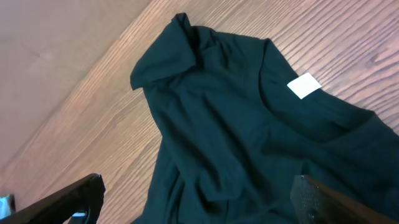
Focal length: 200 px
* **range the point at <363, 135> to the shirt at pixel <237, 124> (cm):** 15.8
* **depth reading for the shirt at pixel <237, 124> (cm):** 32.1
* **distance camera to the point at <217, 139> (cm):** 33.2
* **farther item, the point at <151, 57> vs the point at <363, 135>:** point at <151, 57>
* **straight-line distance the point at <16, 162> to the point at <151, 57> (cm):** 54.1
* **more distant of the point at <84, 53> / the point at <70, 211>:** point at <84, 53>
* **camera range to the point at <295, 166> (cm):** 27.7
